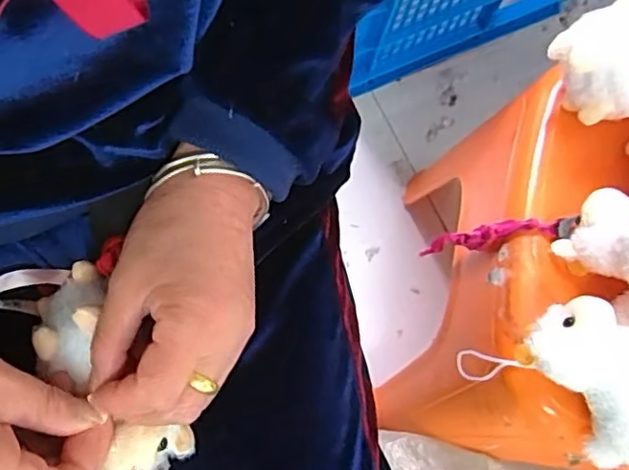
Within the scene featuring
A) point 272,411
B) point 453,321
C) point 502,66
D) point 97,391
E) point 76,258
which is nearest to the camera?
point 97,391

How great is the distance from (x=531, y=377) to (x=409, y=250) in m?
0.387

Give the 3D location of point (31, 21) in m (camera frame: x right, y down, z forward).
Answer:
(-0.104, -0.078, 0.213)

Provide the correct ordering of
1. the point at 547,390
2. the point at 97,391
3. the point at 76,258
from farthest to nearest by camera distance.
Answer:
1. the point at 547,390
2. the point at 76,258
3. the point at 97,391

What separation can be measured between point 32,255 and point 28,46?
5.23 inches

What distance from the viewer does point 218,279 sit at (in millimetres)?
280

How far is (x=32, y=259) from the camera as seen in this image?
0.319m

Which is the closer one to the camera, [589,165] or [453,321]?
[589,165]

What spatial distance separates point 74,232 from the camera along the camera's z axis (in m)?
0.322

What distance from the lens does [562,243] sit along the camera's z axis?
487 millimetres

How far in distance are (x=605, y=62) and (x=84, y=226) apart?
0.375 meters

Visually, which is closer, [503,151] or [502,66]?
[503,151]

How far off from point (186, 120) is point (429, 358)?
0.379 meters

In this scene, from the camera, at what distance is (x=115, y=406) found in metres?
0.272

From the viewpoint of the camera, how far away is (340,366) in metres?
0.344

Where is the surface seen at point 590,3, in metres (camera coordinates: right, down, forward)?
(0.378, -0.321, 0.930)

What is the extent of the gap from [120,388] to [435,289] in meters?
0.588

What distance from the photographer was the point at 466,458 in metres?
0.592

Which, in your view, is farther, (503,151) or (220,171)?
(503,151)

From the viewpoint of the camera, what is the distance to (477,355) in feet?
1.629

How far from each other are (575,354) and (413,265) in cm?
40.3

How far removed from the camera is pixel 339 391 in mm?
334

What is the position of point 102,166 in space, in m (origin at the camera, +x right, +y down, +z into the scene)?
(-0.109, -0.035, 0.299)
